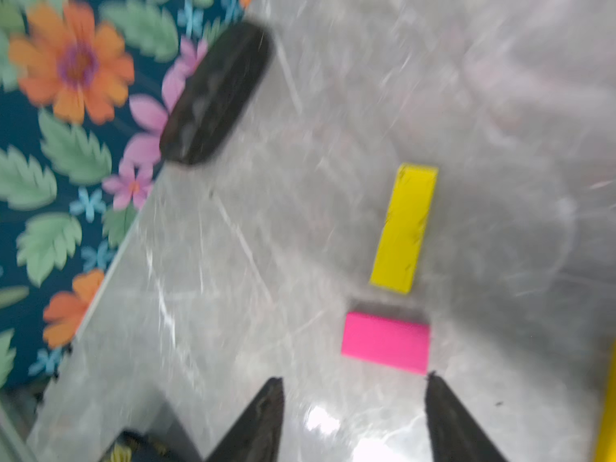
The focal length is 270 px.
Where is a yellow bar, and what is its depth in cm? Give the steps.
Location: (403, 230)
Edges: (389, 289), (420, 165)
Apparent span = √((420 - 389)² + (289 - 165)²) = 128 px
Physical span ≈ 8.8 cm
Depth = focal length × physical span / apparent span = 270 × 8.8 / 128 = 18.6 cm
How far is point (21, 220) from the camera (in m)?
0.278
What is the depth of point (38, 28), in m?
0.244
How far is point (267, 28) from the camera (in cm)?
30.3
